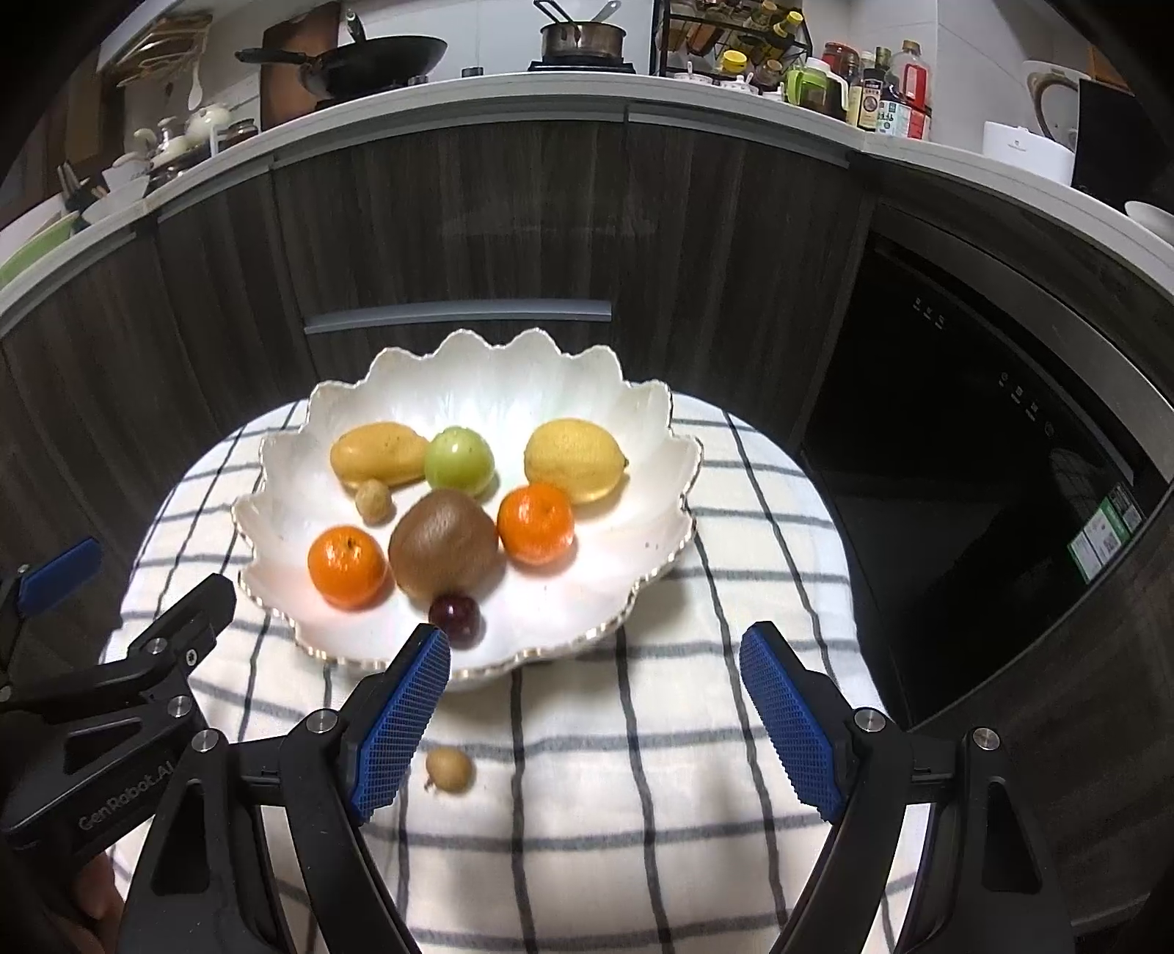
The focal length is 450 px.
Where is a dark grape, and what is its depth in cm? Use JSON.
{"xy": [456, 618], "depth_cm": 21.9}
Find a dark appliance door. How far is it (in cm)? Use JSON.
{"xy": [976, 456], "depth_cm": 37.9}
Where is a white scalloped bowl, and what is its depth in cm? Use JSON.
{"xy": [646, 441], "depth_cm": 29.7}
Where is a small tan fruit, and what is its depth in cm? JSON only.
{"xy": [448, 769], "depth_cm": 17.5}
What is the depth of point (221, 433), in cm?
86.7
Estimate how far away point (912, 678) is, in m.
0.476
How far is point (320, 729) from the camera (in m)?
0.069
